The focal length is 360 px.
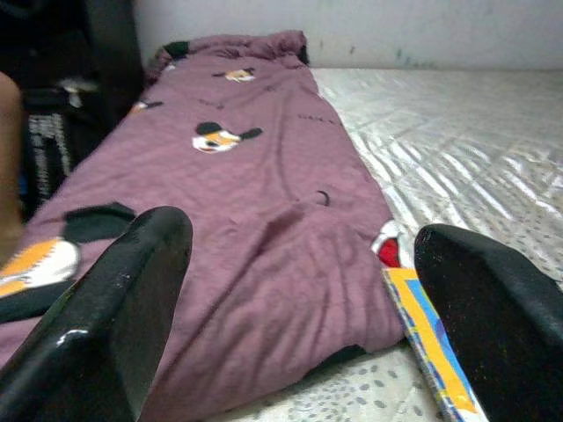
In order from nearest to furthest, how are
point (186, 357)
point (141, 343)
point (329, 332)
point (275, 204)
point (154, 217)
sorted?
point (141, 343) < point (154, 217) < point (186, 357) < point (329, 332) < point (275, 204)

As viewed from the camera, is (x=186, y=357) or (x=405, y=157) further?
(x=405, y=157)

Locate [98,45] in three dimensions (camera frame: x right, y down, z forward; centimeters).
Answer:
(-51.8, -46.2, 99.9)

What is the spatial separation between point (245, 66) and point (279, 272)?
101.2 cm

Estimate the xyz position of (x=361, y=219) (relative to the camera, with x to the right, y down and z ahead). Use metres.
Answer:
(0.095, 0.012, 0.432)

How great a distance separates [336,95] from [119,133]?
0.616m

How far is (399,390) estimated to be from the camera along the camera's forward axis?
0.924 feet

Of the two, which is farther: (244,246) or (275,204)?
(275,204)

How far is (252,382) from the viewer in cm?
25.6

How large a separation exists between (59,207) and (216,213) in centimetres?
22.2

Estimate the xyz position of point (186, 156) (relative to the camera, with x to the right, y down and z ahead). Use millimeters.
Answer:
(-167, -92, 613)

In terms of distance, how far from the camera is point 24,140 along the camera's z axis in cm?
103.6

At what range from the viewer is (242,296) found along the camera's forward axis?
0.262 m

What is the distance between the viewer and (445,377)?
0.270m

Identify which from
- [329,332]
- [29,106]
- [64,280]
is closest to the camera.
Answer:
[329,332]

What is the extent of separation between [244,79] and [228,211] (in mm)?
697

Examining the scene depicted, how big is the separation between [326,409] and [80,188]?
18.08 inches

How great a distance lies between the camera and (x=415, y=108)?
945mm

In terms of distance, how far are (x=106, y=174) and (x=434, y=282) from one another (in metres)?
0.565

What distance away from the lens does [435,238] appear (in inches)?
3.62

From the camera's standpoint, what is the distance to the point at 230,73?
1.092m

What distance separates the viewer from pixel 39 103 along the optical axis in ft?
3.349
